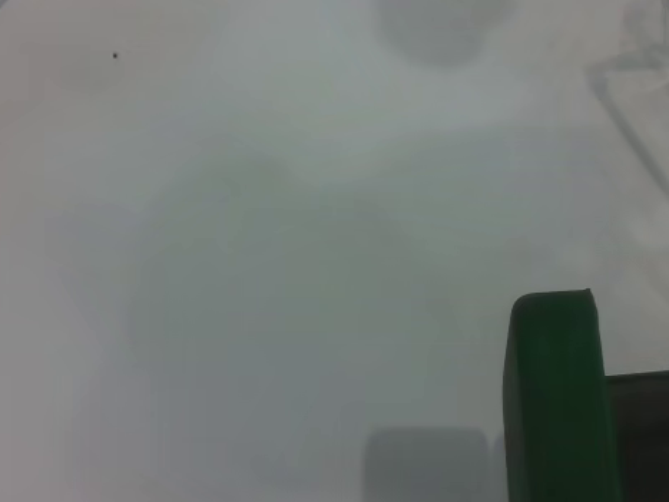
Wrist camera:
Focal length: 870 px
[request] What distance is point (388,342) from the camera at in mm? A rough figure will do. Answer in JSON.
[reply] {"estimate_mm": 295}
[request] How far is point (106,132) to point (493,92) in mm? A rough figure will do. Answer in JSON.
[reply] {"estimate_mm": 154}
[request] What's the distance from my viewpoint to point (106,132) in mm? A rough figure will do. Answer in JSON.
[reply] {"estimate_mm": 352}
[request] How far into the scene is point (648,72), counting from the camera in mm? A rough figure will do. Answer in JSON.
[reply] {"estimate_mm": 330}
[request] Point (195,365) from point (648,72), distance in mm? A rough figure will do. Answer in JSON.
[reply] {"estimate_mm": 197}
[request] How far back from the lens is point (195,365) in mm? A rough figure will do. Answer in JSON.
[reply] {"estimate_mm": 301}
